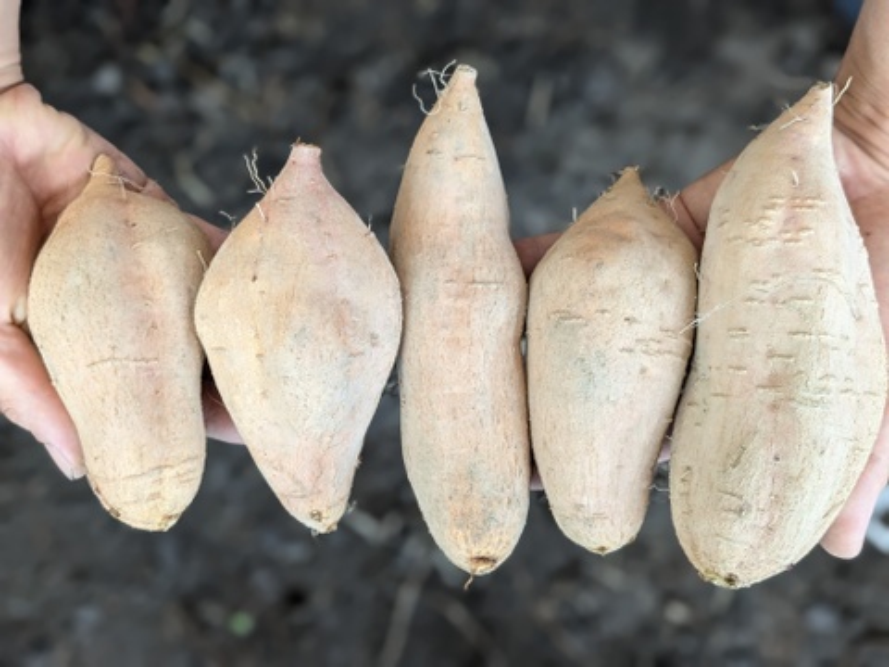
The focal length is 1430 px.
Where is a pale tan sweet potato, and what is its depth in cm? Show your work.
Position in the image: (462, 336)
Endpoints: (454, 73), (476, 573)
Span in the image = sqrt((476 - 454)^2 + (573 - 73)^2) = 500 px
Physical span: about 16.5 cm
Depth = focal length * physical span / span in the image = 1430 * 16.5 / 500 = 47.2 cm
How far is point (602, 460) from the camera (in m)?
0.457
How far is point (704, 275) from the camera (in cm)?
45.9
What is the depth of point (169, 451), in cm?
46.4
